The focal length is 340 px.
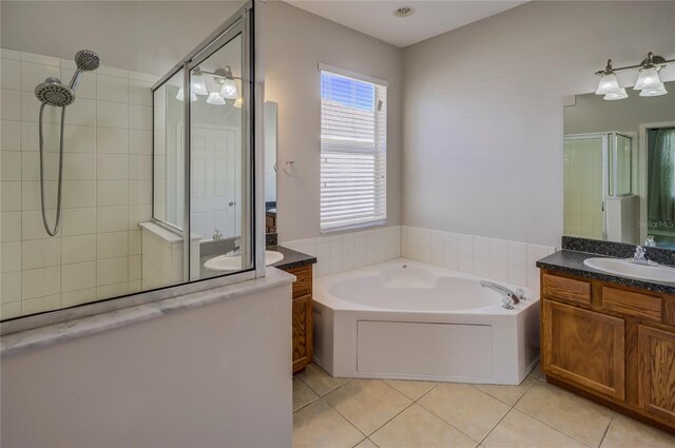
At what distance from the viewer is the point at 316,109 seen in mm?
2908

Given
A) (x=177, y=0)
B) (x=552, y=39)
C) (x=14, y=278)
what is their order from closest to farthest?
(x=14, y=278), (x=177, y=0), (x=552, y=39)

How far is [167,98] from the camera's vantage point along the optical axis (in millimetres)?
2045

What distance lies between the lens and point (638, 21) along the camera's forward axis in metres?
2.20

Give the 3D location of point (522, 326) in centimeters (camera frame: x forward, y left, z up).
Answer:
(233, -127, -70)

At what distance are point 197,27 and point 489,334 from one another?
270 cm

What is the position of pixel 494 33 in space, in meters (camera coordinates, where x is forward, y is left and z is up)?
(2.87, -1.32, 1.61)

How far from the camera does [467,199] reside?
313cm

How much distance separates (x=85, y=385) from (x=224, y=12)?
5.94 ft

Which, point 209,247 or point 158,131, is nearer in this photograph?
point 209,247

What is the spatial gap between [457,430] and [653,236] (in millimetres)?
1765

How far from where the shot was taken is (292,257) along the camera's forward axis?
239 centimetres

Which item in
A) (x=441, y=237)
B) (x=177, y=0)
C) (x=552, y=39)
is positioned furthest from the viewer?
(x=441, y=237)

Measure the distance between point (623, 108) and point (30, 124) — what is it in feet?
11.4

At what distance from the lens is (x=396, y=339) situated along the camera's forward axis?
2354 millimetres

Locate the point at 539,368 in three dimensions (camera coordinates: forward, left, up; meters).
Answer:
(2.50, -1.48, -1.06)

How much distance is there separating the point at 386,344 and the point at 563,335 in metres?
1.13

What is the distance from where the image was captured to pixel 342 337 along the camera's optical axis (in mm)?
2381

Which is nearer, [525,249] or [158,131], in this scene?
[158,131]

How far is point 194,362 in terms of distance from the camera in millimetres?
1141

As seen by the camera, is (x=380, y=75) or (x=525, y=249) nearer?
(x=525, y=249)

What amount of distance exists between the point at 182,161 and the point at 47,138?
0.62 metres

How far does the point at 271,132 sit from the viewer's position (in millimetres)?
2633
